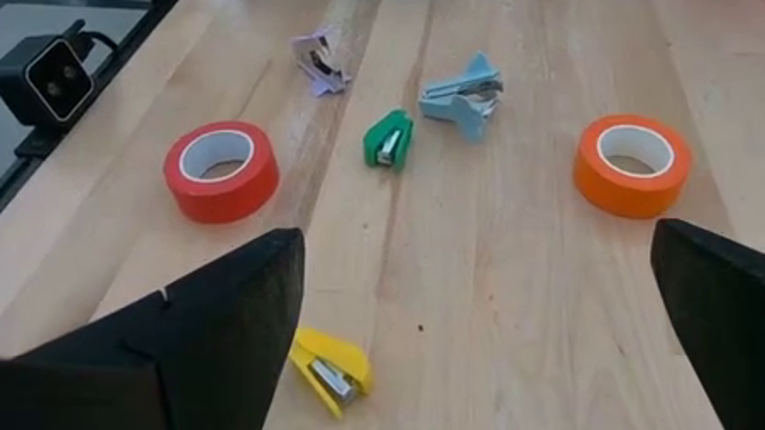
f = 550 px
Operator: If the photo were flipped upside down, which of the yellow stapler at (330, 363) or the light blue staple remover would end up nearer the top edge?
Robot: The yellow stapler
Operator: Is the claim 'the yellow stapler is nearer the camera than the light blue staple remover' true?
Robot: Yes
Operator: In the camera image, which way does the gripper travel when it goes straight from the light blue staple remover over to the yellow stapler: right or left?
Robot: Left
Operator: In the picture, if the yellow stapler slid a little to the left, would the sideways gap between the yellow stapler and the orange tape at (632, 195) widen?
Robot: Yes
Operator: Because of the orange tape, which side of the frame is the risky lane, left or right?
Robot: Right
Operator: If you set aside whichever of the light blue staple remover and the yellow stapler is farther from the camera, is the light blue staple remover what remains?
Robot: No
